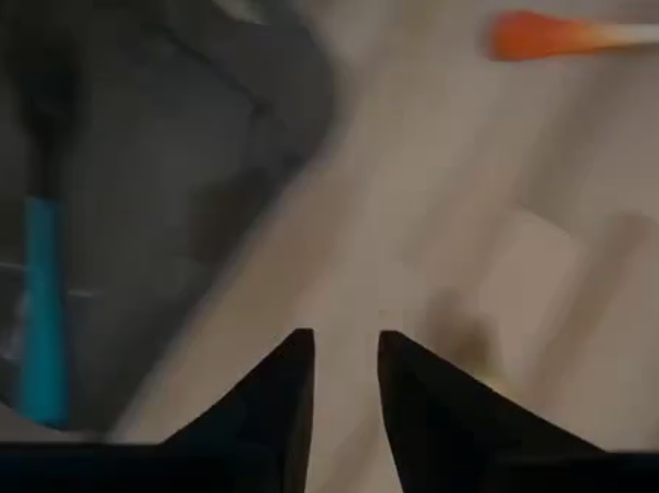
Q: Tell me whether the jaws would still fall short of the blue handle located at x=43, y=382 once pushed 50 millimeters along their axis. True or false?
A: True.
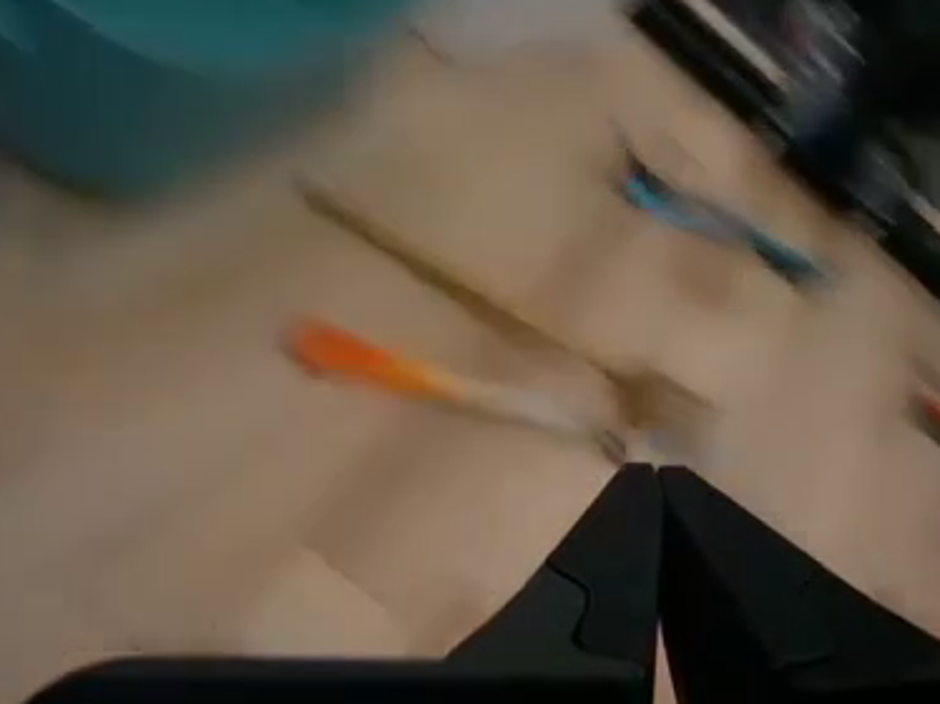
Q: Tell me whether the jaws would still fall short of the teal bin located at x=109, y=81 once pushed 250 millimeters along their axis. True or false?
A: False.
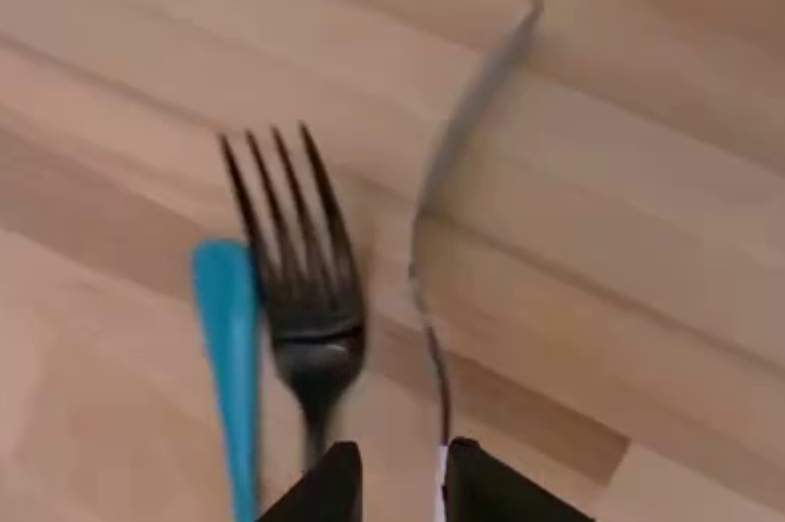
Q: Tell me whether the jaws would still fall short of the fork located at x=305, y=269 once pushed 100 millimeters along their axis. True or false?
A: False.
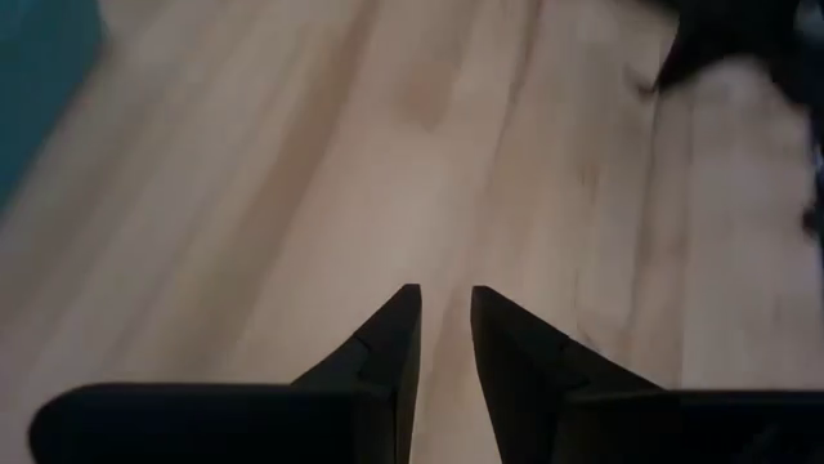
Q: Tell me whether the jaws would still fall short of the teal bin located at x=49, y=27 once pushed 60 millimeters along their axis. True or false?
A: True.
